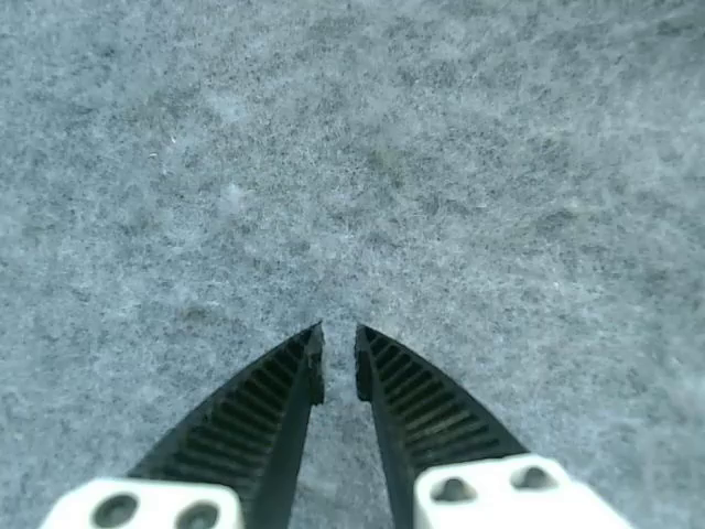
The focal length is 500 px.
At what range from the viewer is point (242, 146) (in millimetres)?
141

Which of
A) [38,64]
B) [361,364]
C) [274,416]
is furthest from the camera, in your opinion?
[38,64]

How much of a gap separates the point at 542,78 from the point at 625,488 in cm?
10.6

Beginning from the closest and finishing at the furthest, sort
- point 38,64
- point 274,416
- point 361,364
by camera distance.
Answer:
1. point 274,416
2. point 361,364
3. point 38,64

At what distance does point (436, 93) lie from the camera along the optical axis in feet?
0.442

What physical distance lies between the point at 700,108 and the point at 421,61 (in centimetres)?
7.2

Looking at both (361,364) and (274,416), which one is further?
(361,364)

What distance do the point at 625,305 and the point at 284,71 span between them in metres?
0.111

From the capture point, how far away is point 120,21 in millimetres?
147

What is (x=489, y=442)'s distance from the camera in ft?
0.294

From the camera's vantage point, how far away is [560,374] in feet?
0.419

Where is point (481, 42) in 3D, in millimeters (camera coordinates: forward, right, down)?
(134, 34, -60)

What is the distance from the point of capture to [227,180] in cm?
14.0

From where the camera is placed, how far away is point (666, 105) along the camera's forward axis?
0.419 ft

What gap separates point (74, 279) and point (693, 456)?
0.560ft

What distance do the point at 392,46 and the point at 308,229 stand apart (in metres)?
0.055

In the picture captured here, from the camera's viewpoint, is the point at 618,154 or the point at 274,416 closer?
the point at 274,416

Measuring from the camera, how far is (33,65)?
5.90 inches

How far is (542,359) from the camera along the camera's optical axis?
5.05 inches

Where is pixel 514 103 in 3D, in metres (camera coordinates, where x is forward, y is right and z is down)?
(0.132, 0.043, -0.043)

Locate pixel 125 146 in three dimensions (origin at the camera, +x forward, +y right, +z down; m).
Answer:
(0.144, -0.066, -0.035)

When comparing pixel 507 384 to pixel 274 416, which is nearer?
pixel 274 416

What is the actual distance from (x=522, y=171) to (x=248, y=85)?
80 mm
